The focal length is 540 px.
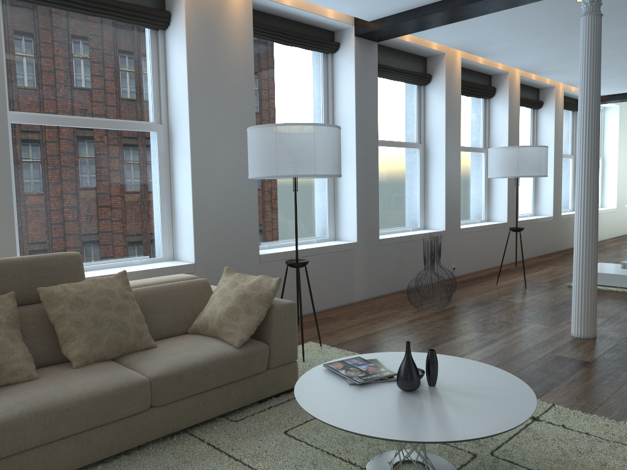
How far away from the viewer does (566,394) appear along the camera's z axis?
10.8ft

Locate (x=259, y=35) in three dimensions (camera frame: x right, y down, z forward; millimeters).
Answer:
(-516, -1927, 5235)

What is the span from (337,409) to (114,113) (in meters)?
3.24

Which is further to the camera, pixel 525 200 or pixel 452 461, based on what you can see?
pixel 525 200

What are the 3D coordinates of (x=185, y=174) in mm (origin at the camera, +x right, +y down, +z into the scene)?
(-1070, -508, 4528)

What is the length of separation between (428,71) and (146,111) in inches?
165

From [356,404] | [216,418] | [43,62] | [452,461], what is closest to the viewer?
[356,404]

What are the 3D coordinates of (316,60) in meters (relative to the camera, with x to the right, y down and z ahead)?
(0.04, -1.92, 5.95)

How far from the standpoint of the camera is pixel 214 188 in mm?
4634

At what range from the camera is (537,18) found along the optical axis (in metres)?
5.65

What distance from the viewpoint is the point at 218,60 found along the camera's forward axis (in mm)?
4600

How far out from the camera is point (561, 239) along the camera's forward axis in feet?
33.5

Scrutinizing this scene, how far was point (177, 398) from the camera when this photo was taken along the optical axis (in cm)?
277

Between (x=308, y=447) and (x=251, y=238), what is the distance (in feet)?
8.37

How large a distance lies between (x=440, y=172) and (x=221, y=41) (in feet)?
12.3

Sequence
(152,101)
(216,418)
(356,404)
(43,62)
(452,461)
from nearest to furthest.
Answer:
1. (356,404)
2. (452,461)
3. (216,418)
4. (43,62)
5. (152,101)

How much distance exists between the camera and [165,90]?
462cm

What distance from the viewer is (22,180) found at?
152 inches

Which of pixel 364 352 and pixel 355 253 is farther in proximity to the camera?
pixel 355 253

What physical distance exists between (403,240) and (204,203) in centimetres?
290

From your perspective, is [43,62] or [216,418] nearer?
[216,418]

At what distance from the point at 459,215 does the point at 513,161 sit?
1306 millimetres

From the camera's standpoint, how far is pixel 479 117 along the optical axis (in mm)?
8546
